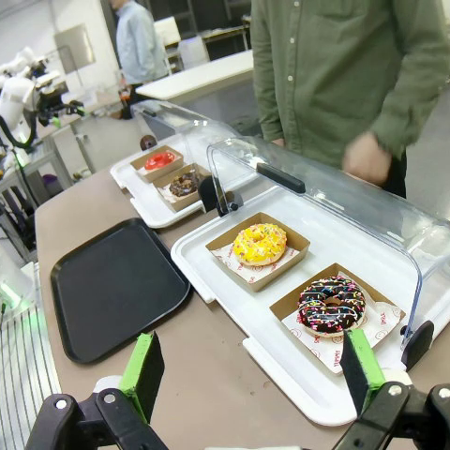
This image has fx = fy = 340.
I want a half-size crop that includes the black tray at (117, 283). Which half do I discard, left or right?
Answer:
right
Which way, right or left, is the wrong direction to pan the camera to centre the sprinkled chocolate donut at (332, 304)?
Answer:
left
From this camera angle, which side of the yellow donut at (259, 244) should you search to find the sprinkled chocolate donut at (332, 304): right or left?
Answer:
right
